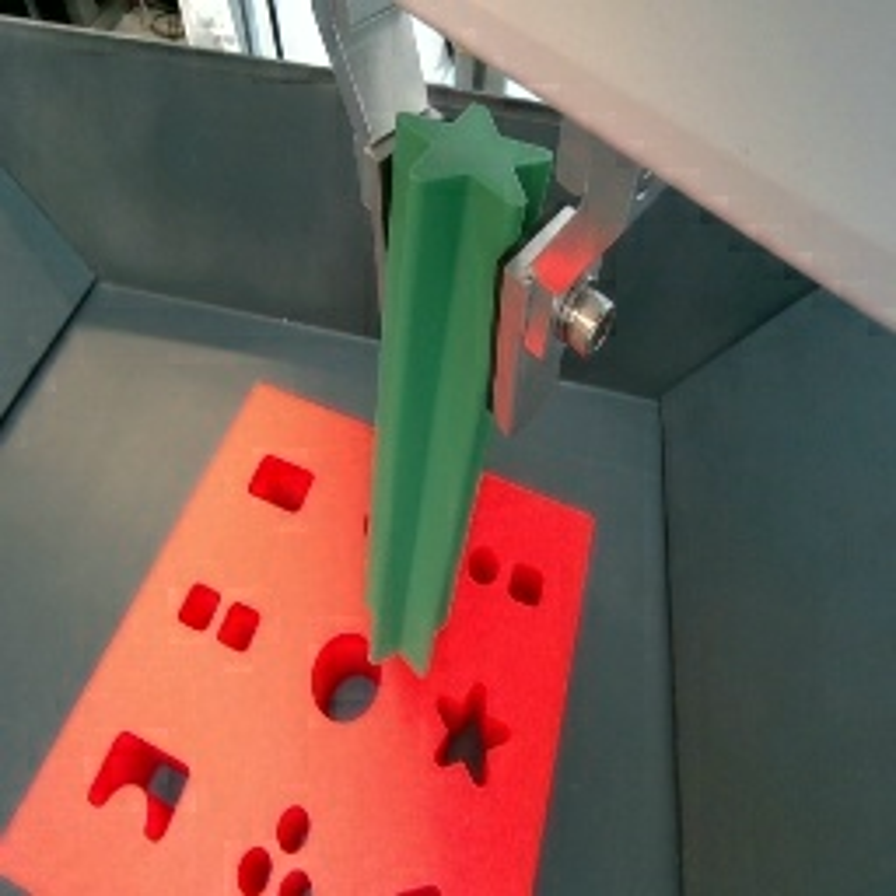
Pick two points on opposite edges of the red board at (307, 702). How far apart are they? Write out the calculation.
Physical size ≈ 22.9 cm
Edge pixels: (121, 628), (546, 798)
Apparent size = √((546 - 121)² + (798 - 628)²) = 458 px
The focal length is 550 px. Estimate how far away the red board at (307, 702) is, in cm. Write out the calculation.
Distance from the camera = focal length · physical size / apparent size = 550 · 22.9 / 458 = 27.5 cm
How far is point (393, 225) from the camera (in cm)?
13.0
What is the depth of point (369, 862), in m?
0.24
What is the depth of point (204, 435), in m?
0.41
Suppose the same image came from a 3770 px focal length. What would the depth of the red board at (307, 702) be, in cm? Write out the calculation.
Distance from the camera = focal length · physical size / apparent size = 3770 · 22.9 / 458 = 188.5 cm
